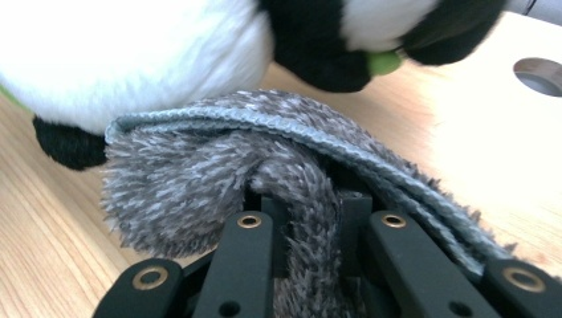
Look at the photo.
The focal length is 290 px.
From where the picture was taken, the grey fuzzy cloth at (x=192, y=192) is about 8.1 centimeters away.
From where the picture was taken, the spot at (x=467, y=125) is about 21.1 centimeters away.
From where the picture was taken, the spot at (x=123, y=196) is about 8.9 centimeters away.
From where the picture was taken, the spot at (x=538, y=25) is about 27.8 centimeters away.
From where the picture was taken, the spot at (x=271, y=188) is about 7.7 centimeters away.
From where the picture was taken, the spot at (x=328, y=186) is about 7.6 centimeters away.
